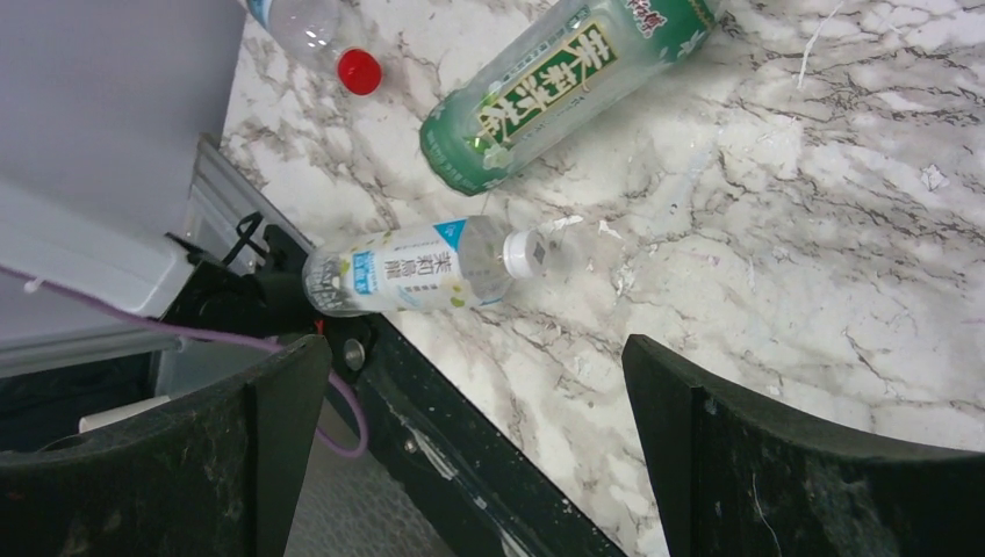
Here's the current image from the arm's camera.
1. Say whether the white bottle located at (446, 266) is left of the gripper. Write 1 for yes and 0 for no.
1
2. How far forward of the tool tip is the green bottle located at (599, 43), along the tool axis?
About 16.7 centimetres
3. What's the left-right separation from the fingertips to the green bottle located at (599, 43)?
6.0 centimetres right
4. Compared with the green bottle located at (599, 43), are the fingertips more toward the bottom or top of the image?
Bottom
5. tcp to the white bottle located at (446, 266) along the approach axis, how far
About 13.1 centimetres
